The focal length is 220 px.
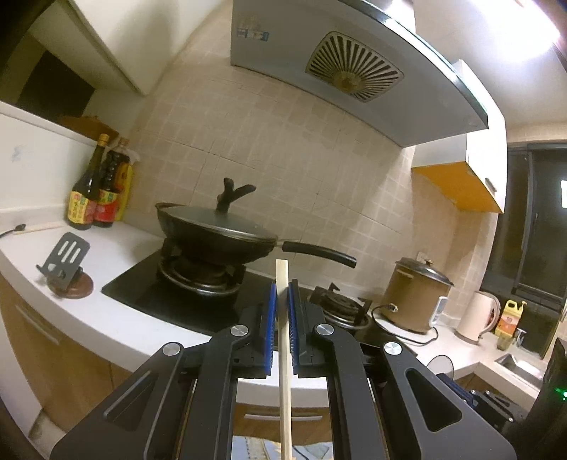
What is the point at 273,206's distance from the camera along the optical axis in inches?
32.01

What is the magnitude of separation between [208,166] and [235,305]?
527mm

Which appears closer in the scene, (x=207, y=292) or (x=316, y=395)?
(x=316, y=395)

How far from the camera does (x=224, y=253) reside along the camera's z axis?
44.2 centimetres

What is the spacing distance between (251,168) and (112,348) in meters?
0.714

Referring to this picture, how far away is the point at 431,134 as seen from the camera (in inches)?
26.86

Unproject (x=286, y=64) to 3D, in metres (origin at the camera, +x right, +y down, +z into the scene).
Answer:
(0.012, -0.643, 0.637)

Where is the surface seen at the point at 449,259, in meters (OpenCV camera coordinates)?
(1.020, 0.152, 1.046)

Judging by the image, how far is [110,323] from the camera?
210 mm

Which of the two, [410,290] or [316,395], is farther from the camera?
[410,290]

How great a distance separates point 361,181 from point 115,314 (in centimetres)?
93.1

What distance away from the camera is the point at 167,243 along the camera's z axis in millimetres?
497

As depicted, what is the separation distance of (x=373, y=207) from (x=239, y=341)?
3.094ft

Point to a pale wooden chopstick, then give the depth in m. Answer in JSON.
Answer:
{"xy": [284, 340], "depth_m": 0.127}

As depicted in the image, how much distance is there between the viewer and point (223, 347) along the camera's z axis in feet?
0.227

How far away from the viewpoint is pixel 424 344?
538 millimetres

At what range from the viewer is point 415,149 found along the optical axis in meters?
0.919

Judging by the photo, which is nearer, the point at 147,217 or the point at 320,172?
the point at 147,217
